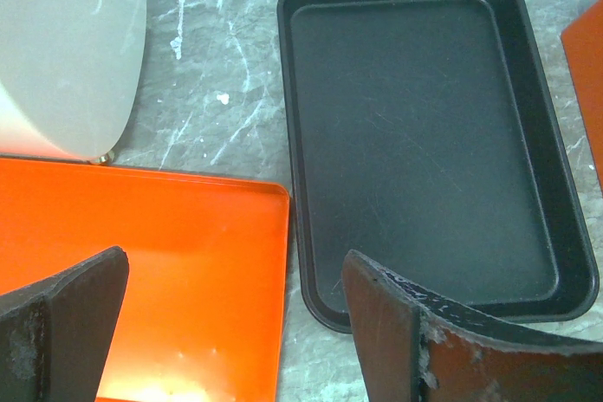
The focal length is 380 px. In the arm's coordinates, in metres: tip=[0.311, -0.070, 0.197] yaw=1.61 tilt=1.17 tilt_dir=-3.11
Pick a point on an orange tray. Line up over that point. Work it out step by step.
Orange tray: at (29, 214)
Where the gripper would land: (240, 289)
Offset right in the image: about -0.198 m
Offset up in the image: about 0.067 m
Image right, in the arm's axes = (cos(yaw), sin(yaw)) = (cos(1.61), sin(1.61)) = (-0.039, 0.999)
Image up, in the arm's axes = (-sin(yaw), cos(yaw)) = (-0.999, -0.039)
Move = offset right * image right + offset up * image up = -0.198 * (-0.039, 0.999) + 0.067 * (-0.999, -0.039) = (-0.059, -0.200) m
Goal = tip + move = (0.311, -0.070) + (-0.059, -0.200) = (0.252, -0.270) m
Distance to move = sqrt((-0.059)^2 + (-0.200)^2) = 0.209 m
Already lined up (within 0.02 m)? 0.209 >= 0.02, so no
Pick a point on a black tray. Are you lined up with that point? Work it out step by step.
Black tray: at (434, 181)
Where the gripper would land: (240, 289)
Offset right in the image: about 0.178 m
Offset up in the image: about 0.098 m
Image right, in the arm's axes = (cos(yaw), sin(yaw)) = (cos(1.61), sin(1.61)) = (-0.039, 0.999)
Image up, in the arm's axes = (-sin(yaw), cos(yaw)) = (-0.999, -0.039)
Move = offset right * image right + offset up * image up = 0.178 * (-0.039, 0.999) + 0.098 * (-0.999, -0.039) = (-0.105, 0.174) m
Goal = tip + move = (0.311, -0.070) + (-0.105, 0.174) = (0.206, 0.104) m
Distance to move = sqrt((-0.105)^2 + 0.174^2) = 0.203 m
Lined up (within 0.02 m)? 0.203 >= 0.02, so no
